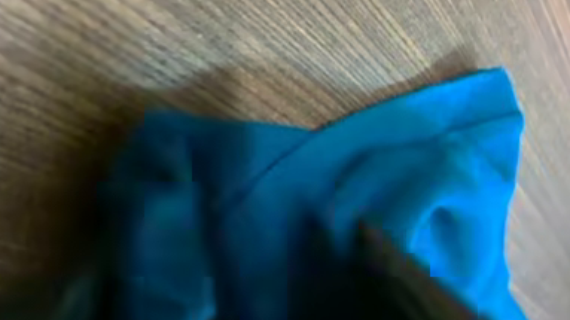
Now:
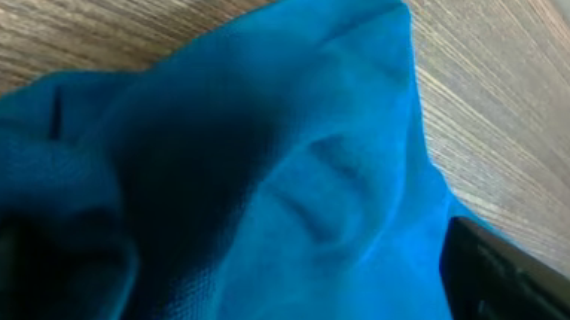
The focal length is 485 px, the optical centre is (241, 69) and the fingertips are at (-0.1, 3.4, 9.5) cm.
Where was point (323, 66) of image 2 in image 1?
[444, 152]
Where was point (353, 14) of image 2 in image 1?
[478, 113]
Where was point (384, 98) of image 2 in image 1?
[490, 189]
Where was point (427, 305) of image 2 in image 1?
out of view
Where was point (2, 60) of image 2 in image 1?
[233, 110]
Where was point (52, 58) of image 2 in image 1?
[265, 114]
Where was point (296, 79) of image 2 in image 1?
[423, 159]
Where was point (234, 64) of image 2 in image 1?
[379, 139]
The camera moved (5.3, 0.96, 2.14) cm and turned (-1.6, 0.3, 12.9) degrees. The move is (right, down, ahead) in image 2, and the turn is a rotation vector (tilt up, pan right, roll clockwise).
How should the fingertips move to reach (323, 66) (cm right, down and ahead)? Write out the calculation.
Same point in image 1: (444, 152)
Lens distortion: small
With the camera's turn undone = (444, 152) rotated by (1.6, -0.3, -12.9) degrees = (452, 91)
Parallax in x = 452 − 323 = 129 px
Pixels from centre = 452 − 241 = 211 px
Depth = (focal length × move right − pixels from centre × move ahead) ÷ parallax = (485 × 5.3 − 211 × 2.14) ÷ 129 = (2570.5 − 451.54) ÷ 129 = 2118.96 ÷ 129 = 16.4 cm
Right of the camera = (x − centre x) × depth ÷ focal length = (323 − 241) × 16.4 ÷ 485 = 2.8 cm
Down from the camera = (y − centre y) × depth ÷ focal length = (66 − 69) × 16.4 ÷ 485 = -0.1 cm
From the fingertips = (right, down, depth) − fingertips = (2.8, -0.1, 16.4) − (-0.1, 3.4, 9.5) = (2.9, -3.5, 6.9) cm
Between the fingers? no
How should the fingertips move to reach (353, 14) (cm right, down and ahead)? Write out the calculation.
Same point in image 1: (478, 113)
Lens distortion: small
With the camera's turn undone = (478, 113) rotated by (1.6, -0.3, -12.9) degrees = (477, 46)
Parallax in x = 477 − 353 = 124 px
Pixels from centre = 477 − 241 = 236 px
Depth = (focal length × move right − pixels from centre × move ahead) ÷ parallax = (485 × 5.3 − 236 × 2.14) ÷ 124 = (2570.5 − 505.04) ÷ 124 = 2065.46 ÷ 124 = 16.7 cm
Right of the camera = (x − centre x) × depth ÷ focal length = (353 − 241) × 16.7 ÷ 485 = 3.9 cm
Down from the camera = (y − centre y) × depth ÷ focal length = (14 − 69) × 16.7 ÷ 485 = -1.9 cm
From the fingertips = (right, down, depth) − fingertips = (3.9, -1.9, 16.7) − (-0.1, 3.4, 9.5) = (4.0, -5.3, 7.2) cm
Between the fingers? no
